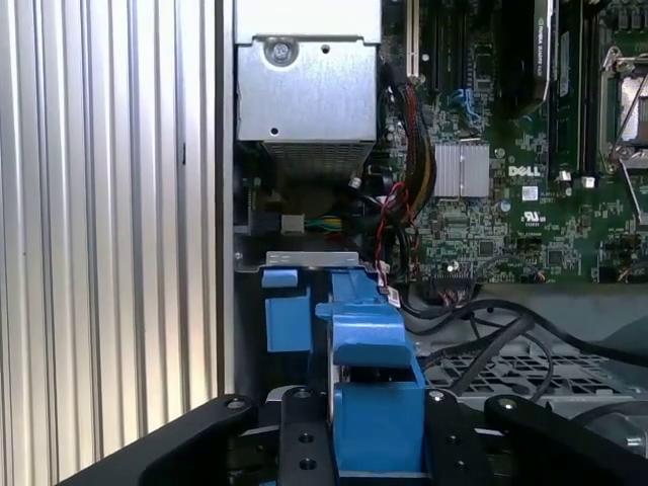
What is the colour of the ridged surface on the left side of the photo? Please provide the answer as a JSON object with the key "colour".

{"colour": "silver"}

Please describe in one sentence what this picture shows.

The picture shows a robot gripper at a blue plastic part inside an open computer chassis, with circuitry and cables visible nearby and a ridged metallic surface on the left.

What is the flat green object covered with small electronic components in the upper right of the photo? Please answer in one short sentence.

It is a computer motherboard.

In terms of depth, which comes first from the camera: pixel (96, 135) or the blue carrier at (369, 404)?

The blue carrier at (369, 404)

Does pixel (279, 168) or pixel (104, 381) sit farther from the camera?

Pixel (104, 381)

